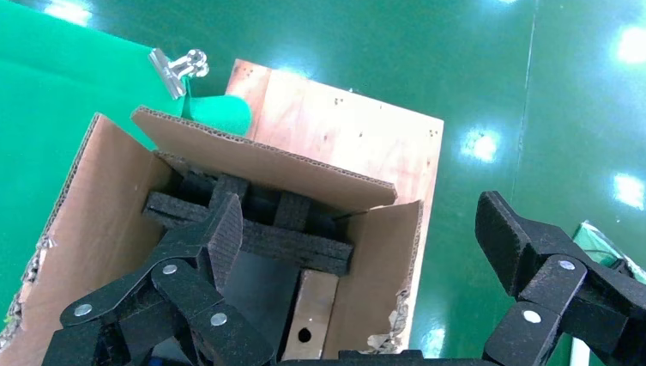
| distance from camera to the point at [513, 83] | 0.568 m |
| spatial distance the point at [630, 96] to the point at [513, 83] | 0.227 m |
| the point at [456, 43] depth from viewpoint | 0.558 m |
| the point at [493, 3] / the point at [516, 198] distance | 0.310 m |
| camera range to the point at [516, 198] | 0.545 m |
